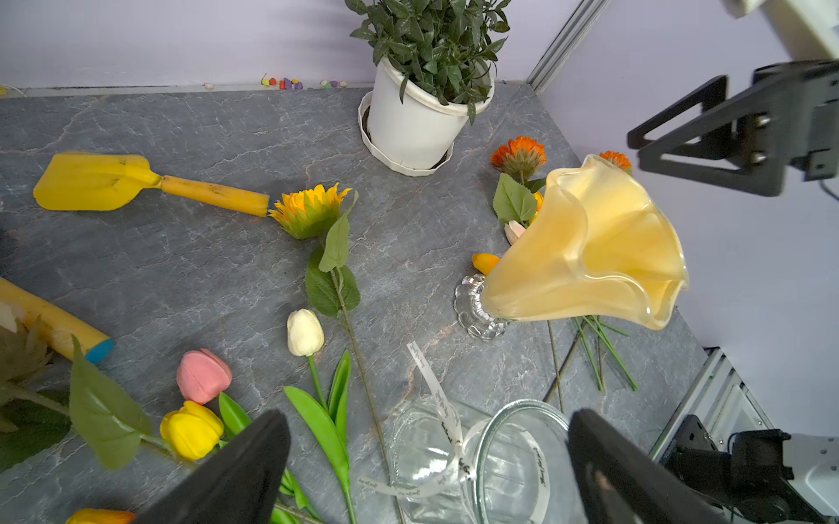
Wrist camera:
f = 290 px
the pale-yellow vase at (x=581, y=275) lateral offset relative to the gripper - 5 inches right
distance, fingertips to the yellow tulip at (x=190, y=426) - 10 inches
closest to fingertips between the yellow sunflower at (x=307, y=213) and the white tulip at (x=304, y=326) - the white tulip
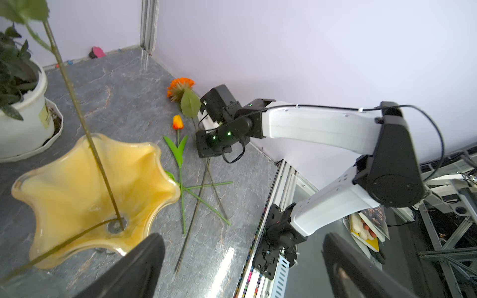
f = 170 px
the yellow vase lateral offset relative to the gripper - 8 inches left
